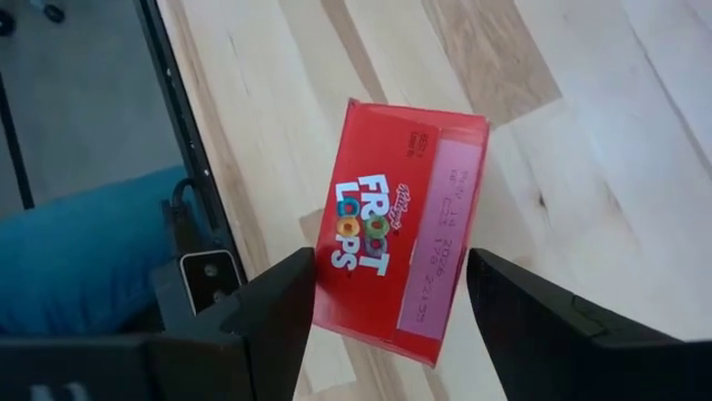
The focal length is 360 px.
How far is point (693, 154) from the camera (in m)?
0.179
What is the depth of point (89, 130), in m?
1.511
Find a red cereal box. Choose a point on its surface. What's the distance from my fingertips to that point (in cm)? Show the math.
Where the fingertips would meet: pixel (395, 265), depth ≈ 10.9 cm
Red cereal box: pixel (404, 188), depth ≈ 10.2 cm
Forward = object depth - fingertip depth = 10.2 - 10.9 = -0.7 cm
Right of the fingertips ≈ 0.2 cm
Down from the fingertips ≈ -2.3 cm
Distance = √(forward² + right² + down²) = √((-0.7)² + 0.2² + (-2.3)²) = 2.4 cm
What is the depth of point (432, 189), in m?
0.101
